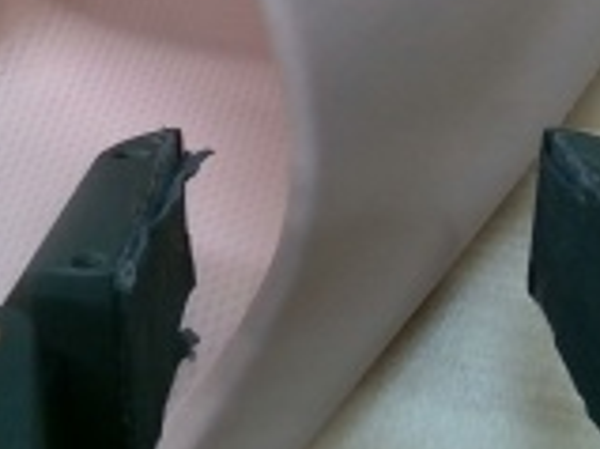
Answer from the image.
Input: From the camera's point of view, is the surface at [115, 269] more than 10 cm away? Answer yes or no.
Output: no
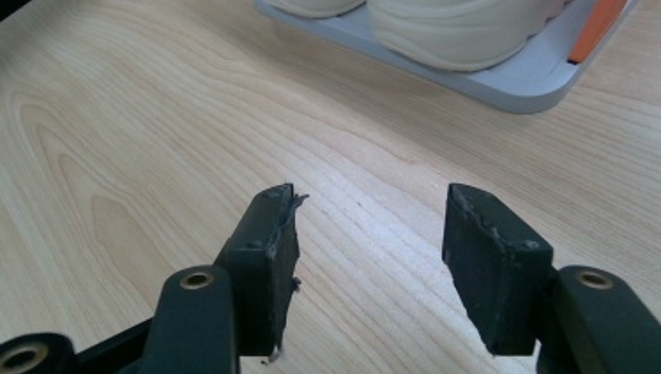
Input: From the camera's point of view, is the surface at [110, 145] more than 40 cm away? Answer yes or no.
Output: no
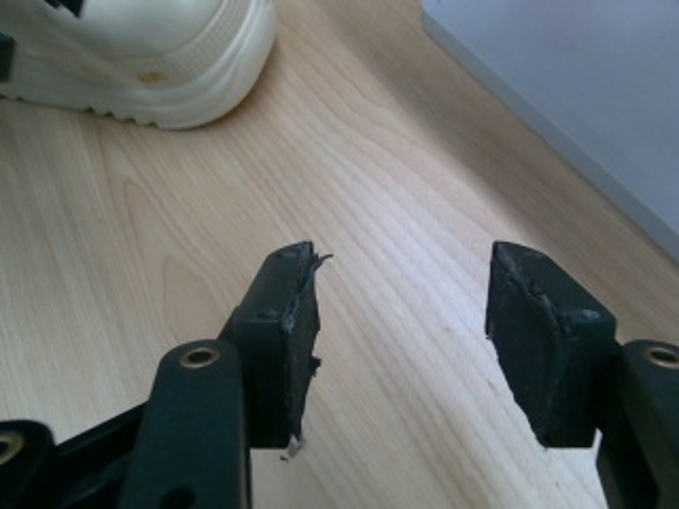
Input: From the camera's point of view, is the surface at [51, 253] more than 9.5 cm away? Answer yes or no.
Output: yes
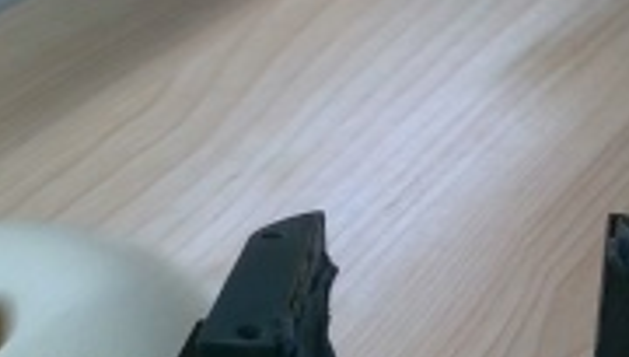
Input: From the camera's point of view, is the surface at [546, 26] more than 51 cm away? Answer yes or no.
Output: no
